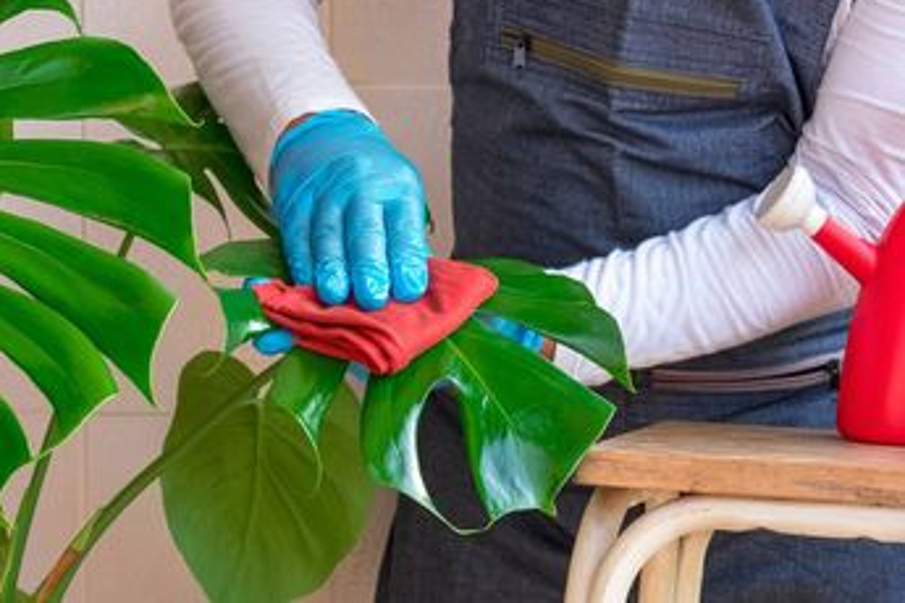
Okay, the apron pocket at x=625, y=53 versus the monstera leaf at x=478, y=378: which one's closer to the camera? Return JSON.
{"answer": "monstera leaf"}

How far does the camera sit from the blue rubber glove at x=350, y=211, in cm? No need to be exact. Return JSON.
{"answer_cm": 269}

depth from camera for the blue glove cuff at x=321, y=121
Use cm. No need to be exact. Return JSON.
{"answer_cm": 282}

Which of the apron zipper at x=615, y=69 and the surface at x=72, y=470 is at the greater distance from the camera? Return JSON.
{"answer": "surface at x=72, y=470"}

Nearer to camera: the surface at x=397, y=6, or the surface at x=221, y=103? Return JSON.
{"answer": "surface at x=221, y=103"}

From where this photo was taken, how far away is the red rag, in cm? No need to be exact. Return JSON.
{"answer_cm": 255}

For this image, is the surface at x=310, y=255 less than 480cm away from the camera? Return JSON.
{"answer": true}

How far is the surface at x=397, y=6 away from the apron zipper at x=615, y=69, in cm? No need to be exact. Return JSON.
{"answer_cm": 55}

